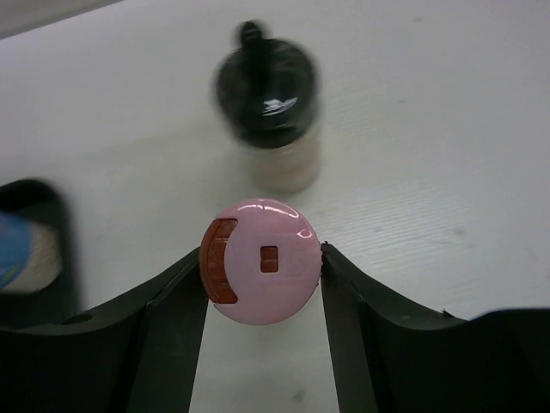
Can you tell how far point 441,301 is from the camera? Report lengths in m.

~0.246 m.

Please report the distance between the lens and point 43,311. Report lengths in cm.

~28.4 cm.

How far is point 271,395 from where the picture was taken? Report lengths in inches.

~9.6 in.

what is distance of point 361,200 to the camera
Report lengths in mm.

~275 mm.

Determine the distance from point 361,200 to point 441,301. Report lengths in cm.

~9.6 cm.

